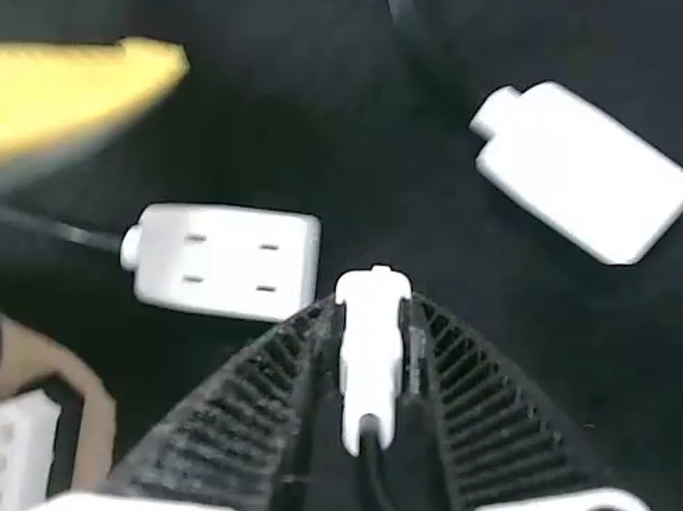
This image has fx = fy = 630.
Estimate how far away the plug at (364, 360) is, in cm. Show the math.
Physical size: about 1.2 cm
Opposite edges: (339, 362), (402, 359)
Size in pixels = sqrt((402 - 339)^2 + (362 - 359)^2) = 63 px
Depth = focal length * physical size / size in pixels = 630 * 1.2 / 63 = 12.0 cm
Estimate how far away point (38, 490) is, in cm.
18.9
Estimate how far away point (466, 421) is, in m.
0.094
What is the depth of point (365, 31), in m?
0.190
